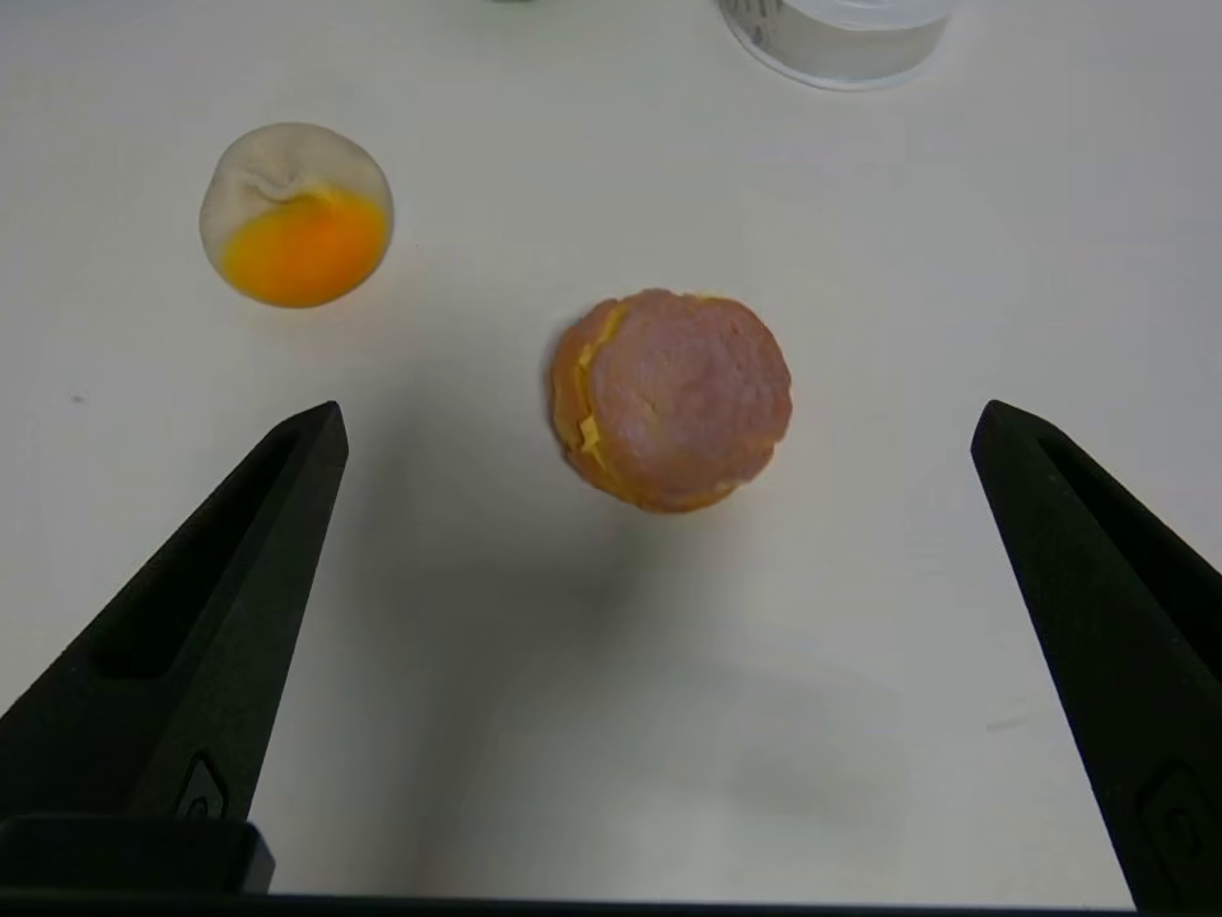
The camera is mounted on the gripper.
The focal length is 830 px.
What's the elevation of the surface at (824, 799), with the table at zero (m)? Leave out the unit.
0.00
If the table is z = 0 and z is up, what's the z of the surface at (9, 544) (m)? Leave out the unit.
0.00
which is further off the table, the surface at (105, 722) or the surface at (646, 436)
surface at (105, 722)
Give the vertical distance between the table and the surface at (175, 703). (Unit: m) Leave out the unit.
0.20
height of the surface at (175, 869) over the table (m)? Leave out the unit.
0.22
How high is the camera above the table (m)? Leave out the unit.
0.28
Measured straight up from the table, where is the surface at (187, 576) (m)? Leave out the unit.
0.19
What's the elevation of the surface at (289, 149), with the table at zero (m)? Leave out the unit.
0.03
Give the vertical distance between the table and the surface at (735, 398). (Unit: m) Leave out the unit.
0.05
